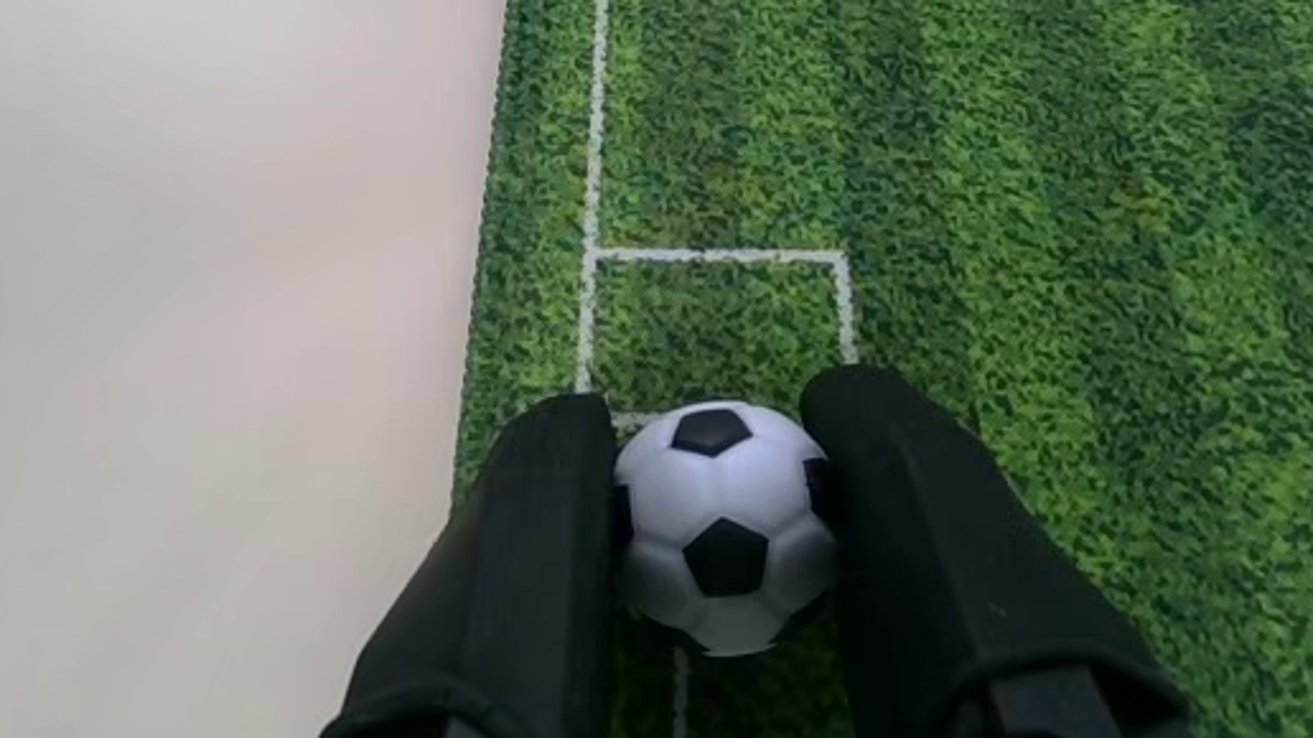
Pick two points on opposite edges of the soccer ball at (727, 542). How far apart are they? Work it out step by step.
True span ≈ 2.1 cm
Edge pixels: (719, 403), (734, 652)
Span in the image = √((734 − 719)² + (652 − 403)²) = 249 px
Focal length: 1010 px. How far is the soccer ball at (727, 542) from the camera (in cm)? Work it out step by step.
Depth = focal length × true span ÷ span in the image = 1010 × 2.1 ÷ 249 = 8.5 cm
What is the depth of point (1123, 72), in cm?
13.6
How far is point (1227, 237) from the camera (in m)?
0.123
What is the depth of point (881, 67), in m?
0.135
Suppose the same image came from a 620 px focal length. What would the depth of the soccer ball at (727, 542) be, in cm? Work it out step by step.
Depth = focal length × true span ÷ span in the image = 620 × 2.1 ÷ 249 = 5.2 cm
